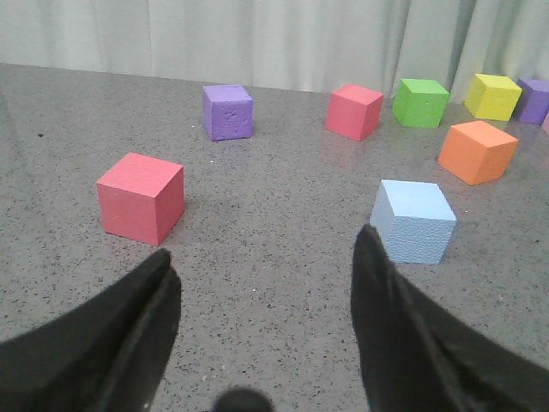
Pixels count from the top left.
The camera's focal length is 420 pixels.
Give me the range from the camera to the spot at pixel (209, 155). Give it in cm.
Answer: About 56.6 cm.
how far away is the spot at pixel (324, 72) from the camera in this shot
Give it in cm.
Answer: About 76.5 cm.
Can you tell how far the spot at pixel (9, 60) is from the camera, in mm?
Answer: About 772 mm.
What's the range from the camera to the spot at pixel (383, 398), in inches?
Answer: About 3.8 in.
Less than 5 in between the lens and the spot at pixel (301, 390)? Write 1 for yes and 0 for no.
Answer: 0
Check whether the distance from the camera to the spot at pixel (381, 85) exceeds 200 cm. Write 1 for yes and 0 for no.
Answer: 0
